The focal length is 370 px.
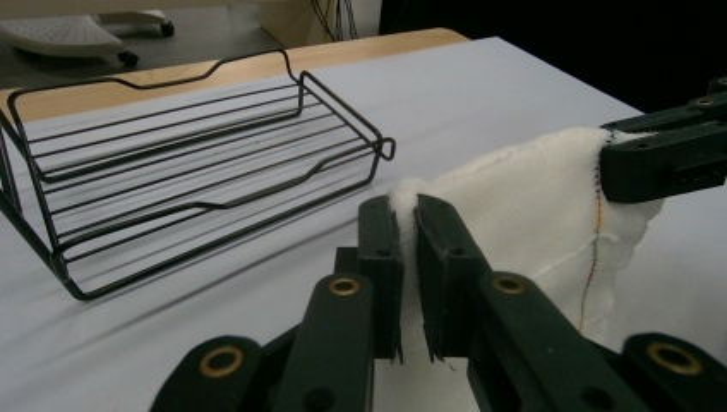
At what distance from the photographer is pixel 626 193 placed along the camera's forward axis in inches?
4.95

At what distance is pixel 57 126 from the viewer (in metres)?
0.287

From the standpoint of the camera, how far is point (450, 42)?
1.994 feet

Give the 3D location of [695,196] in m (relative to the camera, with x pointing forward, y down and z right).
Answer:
(0.352, -0.009, 0.316)

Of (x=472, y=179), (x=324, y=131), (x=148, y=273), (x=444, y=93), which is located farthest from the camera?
(x=444, y=93)

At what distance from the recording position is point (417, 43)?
57.5 centimetres

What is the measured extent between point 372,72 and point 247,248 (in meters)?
0.287

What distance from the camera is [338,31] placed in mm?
1665

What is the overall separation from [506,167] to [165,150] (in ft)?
0.881

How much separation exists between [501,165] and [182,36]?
204.2 cm

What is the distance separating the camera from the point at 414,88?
0.426 metres

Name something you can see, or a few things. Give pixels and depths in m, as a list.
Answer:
- basket [198,162]: 0.281 m
- cloth [530,213]: 0.105 m

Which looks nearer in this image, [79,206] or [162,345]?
[162,345]

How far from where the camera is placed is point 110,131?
292 mm

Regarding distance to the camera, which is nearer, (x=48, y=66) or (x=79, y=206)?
(x=79, y=206)

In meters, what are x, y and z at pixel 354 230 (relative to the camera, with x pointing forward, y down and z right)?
(0.257, 0.017, -0.007)

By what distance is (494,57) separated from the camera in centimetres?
53.4

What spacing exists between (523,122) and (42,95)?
47.4cm
